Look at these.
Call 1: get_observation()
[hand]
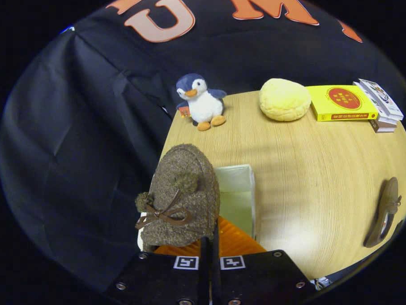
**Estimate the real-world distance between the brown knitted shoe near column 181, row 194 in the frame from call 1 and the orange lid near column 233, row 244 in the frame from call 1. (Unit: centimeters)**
6.3

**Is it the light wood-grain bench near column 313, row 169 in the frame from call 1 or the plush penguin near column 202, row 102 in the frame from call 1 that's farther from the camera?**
plush penguin

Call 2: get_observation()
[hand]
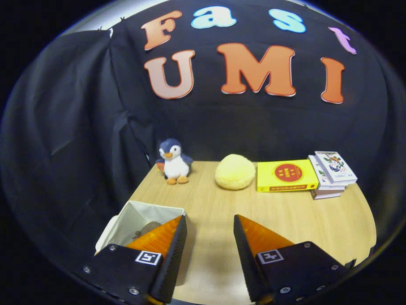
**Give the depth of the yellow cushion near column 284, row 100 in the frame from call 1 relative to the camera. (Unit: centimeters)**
35.3

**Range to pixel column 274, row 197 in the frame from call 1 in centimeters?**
32.3

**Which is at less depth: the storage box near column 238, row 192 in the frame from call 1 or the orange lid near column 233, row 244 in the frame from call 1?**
orange lid

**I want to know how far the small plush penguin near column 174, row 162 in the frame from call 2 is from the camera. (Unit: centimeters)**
68.8

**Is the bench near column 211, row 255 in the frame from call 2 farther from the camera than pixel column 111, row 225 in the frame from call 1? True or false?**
false

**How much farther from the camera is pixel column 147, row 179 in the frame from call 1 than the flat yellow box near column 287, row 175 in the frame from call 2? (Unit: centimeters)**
39.5

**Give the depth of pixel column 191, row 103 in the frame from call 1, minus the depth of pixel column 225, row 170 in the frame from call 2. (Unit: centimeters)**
-9.0

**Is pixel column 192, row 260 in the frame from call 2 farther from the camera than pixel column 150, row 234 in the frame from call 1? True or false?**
true

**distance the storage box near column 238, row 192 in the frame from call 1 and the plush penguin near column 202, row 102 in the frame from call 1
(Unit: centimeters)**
35.8

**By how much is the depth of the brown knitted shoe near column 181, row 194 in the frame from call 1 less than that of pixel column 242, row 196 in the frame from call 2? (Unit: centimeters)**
45.4

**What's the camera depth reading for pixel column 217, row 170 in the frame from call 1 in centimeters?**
24.3

